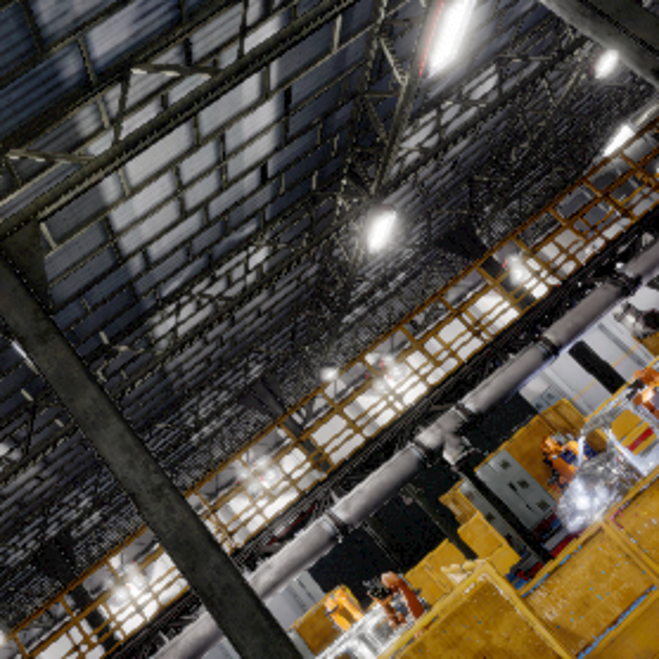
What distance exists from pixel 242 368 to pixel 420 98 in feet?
37.2

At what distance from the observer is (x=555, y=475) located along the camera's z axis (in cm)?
1910

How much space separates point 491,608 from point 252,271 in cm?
1144

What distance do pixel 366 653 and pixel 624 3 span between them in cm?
1104

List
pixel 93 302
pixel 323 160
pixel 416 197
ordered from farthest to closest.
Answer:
pixel 416 197, pixel 323 160, pixel 93 302

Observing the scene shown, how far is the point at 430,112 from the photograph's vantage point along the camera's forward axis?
18313 millimetres

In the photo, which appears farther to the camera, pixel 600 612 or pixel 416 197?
pixel 416 197

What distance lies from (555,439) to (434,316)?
895 inches

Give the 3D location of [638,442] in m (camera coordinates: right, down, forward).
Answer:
(7.11, 2.61, 20.69)

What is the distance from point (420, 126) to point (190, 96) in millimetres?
11150

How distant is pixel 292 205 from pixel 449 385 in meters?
5.21

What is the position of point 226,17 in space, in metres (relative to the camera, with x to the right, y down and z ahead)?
(-1.41, -4.20, 9.88)

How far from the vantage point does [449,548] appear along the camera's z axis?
21416 millimetres

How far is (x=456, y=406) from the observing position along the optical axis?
47.0 ft

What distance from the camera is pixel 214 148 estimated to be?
1244cm

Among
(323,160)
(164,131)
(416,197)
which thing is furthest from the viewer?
(416,197)

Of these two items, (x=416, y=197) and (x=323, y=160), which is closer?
(x=323, y=160)

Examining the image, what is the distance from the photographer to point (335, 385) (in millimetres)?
39448

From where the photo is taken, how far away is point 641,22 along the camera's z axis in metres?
9.46

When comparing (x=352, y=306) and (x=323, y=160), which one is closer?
(x=323, y=160)

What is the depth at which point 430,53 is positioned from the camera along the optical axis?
12.0 m

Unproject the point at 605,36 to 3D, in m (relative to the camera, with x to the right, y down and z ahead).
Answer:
(3.12, -3.49, 9.67)

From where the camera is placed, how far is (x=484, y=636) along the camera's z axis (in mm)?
8334
